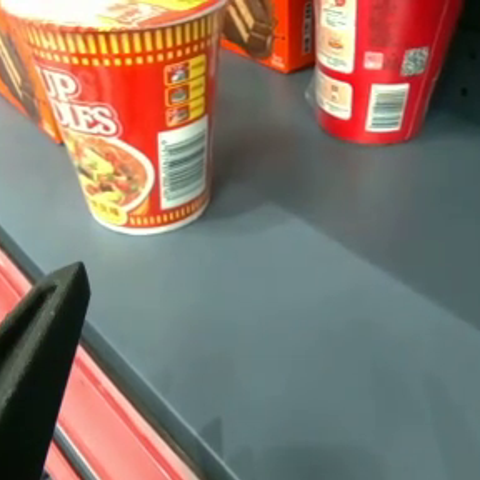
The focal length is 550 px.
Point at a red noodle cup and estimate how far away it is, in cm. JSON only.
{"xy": [382, 35], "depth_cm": 26.6}
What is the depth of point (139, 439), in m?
0.193
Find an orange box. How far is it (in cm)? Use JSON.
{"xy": [270, 40], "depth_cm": 39.0}
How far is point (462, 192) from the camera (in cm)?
27.6
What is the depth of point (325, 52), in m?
0.289
